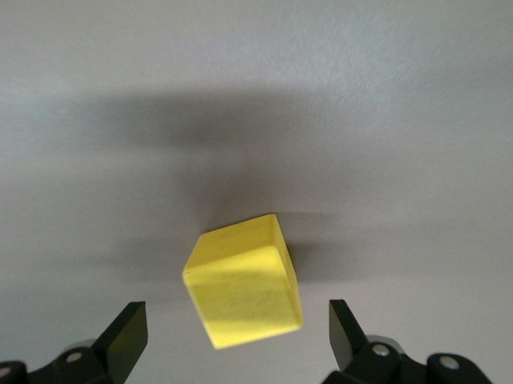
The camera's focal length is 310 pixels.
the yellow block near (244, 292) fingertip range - 0.015 m
